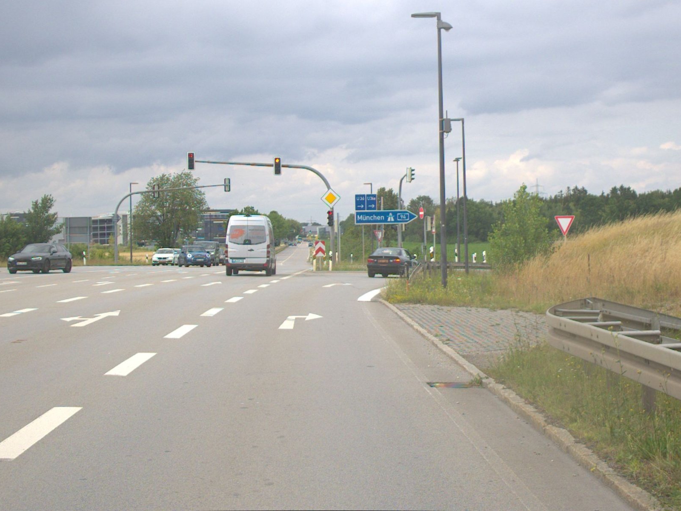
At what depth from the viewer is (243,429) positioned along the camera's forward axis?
12.1 m

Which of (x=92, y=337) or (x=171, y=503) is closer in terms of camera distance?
(x=171, y=503)

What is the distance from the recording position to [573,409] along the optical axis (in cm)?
1223

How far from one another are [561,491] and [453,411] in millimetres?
4401

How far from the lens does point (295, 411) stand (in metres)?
13.4

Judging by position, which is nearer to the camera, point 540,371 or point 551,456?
point 551,456

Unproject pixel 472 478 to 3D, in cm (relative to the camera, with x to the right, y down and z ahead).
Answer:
(88, 147, 974)

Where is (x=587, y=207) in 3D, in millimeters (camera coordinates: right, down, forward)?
(12655, -2435, 75048)

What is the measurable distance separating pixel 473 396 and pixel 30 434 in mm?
5181

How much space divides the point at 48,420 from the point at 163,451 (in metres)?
2.05

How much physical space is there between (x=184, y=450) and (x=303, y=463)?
1.03 m

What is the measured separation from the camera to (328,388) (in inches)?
612

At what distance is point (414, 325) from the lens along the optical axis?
27230mm

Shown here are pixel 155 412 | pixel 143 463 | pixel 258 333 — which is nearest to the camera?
pixel 143 463

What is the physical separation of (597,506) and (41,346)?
530 inches

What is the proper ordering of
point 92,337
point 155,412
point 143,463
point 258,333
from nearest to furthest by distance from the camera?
point 143,463
point 155,412
point 92,337
point 258,333

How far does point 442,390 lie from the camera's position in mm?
15412

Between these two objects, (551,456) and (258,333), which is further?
(258,333)

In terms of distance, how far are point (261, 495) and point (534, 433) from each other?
12.0ft

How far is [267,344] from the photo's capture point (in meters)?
21.8

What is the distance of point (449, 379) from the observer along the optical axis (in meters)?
16.6

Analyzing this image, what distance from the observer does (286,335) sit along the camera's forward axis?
23966 millimetres

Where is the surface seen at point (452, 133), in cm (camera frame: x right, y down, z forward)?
(273, -295, 3558)
